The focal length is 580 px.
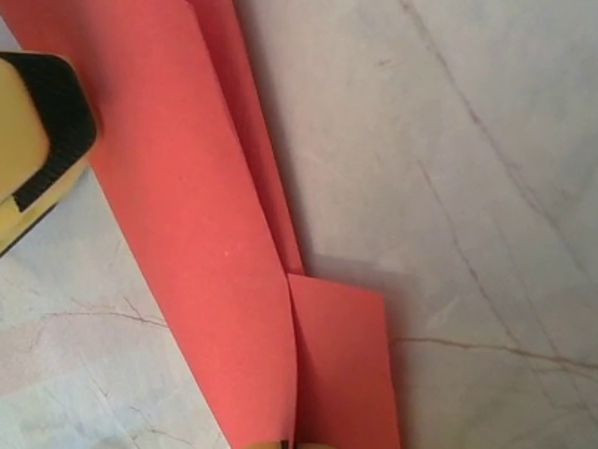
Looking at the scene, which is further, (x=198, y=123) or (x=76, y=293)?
(x=76, y=293)

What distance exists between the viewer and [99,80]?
100 mm

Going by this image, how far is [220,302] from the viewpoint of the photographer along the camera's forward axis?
0.310 ft

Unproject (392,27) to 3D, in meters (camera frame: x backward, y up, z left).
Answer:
(-0.065, 0.022, -0.010)

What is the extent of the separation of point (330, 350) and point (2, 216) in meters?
0.064

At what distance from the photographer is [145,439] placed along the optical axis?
0.139m

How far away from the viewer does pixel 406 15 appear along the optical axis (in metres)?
0.064

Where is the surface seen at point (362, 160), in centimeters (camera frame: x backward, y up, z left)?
(-7.2, 0.8, -0.8)

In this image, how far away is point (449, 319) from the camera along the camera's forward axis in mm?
68

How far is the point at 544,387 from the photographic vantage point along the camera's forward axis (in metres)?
0.061

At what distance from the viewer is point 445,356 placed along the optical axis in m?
0.069

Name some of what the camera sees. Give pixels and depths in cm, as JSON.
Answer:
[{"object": "sheet", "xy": [186, 166], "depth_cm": 9.0}]

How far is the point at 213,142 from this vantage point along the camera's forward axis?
0.085 meters

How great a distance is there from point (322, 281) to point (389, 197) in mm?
15

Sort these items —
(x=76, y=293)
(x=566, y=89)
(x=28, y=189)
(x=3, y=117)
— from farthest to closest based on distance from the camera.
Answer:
(x=76, y=293), (x=28, y=189), (x=3, y=117), (x=566, y=89)

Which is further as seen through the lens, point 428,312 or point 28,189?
point 28,189

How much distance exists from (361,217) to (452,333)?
0.059 ft

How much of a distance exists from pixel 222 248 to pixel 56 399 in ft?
0.418
